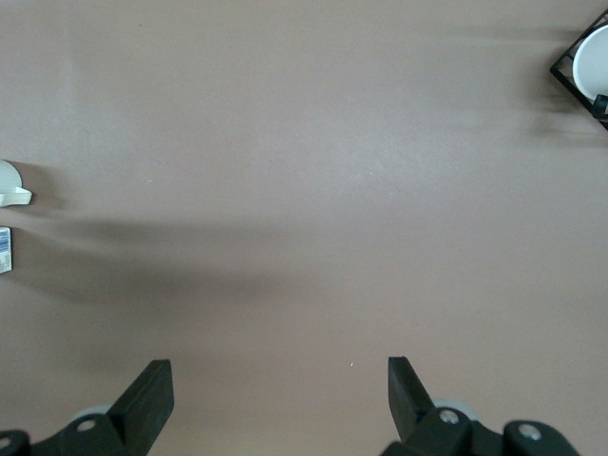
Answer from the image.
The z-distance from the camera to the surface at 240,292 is 0.60 meters.
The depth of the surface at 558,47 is 0.54 meters.
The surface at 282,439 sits 0.63 meters from the camera.
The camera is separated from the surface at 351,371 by 0.61 meters.
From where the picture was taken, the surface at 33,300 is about 0.61 meters away.
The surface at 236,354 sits 0.61 meters from the camera.
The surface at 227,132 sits 0.57 meters from the camera.
